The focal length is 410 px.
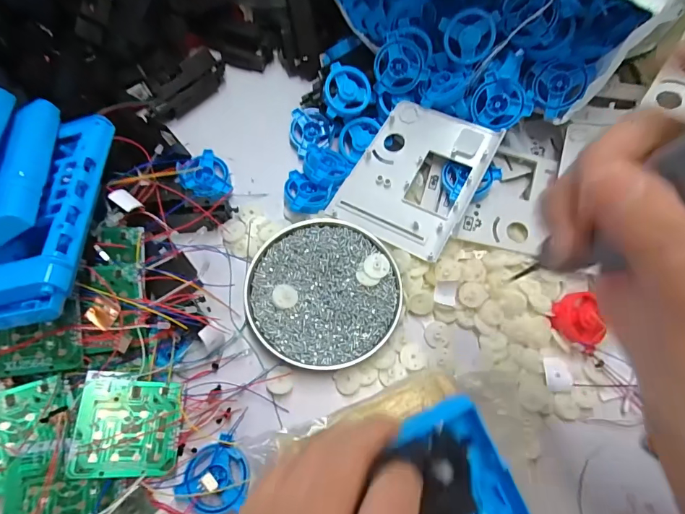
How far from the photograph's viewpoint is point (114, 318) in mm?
323

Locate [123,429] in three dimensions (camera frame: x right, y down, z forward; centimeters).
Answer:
(-16.7, 13.1, 31.6)

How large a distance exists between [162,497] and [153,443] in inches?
1.52

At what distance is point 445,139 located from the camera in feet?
1.34

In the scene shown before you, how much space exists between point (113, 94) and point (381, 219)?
31.2 centimetres

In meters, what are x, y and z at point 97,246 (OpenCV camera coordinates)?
(-0.196, -0.008, 0.331)

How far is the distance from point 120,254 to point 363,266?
0.20 meters

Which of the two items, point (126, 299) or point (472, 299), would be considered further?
point (472, 299)

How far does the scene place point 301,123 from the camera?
0.45m

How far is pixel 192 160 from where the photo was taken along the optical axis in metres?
0.42

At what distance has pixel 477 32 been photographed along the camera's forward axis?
40.2cm

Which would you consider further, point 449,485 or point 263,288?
point 263,288

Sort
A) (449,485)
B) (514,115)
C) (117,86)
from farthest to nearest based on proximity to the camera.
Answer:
(117,86)
(514,115)
(449,485)

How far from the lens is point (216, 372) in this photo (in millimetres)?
357

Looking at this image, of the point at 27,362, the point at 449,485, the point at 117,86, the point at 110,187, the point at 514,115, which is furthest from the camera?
the point at 117,86

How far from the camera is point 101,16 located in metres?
0.40

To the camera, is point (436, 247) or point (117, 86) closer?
point (436, 247)

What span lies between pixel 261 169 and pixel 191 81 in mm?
124

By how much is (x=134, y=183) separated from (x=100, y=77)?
0.14 m

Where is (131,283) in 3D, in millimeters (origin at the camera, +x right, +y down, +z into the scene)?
(-170, 21, 333)

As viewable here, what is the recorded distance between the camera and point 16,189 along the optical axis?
0.905ft

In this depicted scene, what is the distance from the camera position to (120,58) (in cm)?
42.6

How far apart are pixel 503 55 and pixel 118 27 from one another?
382 mm
